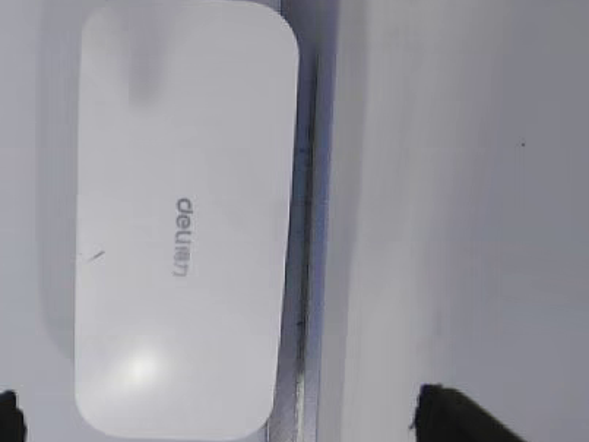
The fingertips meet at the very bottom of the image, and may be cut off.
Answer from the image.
Operator: how far forward must the claw go to be level with the eraser at (214, 397)
[inches]
Robot: 3.2 inches
